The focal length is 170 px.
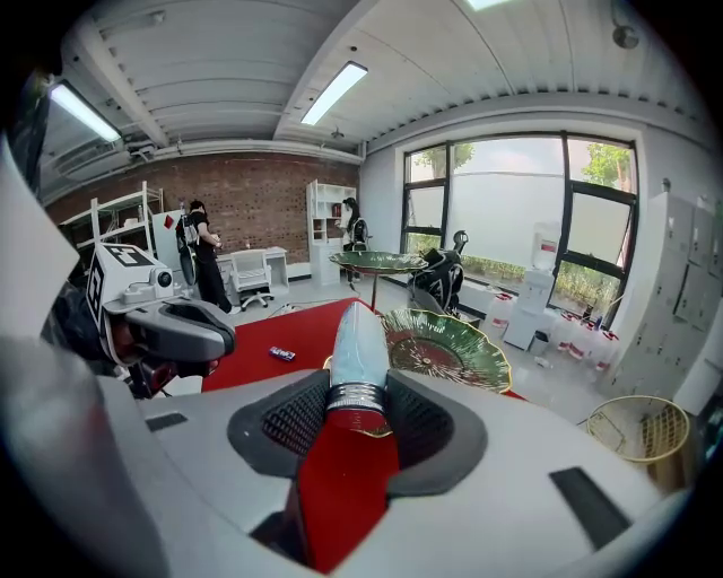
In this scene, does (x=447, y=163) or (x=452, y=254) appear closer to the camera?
(x=452, y=254)

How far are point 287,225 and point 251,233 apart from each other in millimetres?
689

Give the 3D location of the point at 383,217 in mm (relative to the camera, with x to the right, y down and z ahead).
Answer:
(461, -1378, 3266)

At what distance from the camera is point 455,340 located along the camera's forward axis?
238 mm

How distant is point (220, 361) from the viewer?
0.372m

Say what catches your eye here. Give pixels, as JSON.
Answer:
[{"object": "tube", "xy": [355, 350]}]

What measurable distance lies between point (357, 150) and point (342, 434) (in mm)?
4364

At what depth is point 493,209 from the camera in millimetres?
1933

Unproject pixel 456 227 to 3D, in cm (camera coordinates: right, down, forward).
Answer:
(153.6, -93.6, 243.8)

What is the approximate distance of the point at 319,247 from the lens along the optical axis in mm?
2975

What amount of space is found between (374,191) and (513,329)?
3.360 m

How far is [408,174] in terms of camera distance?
114.05 inches

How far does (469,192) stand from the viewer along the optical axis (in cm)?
214.1

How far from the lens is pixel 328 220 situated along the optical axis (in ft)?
11.183

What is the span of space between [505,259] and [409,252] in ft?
5.891

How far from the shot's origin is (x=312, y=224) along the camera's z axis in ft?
10.089

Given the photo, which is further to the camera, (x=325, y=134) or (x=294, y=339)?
(x=325, y=134)

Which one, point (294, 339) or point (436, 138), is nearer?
point (294, 339)
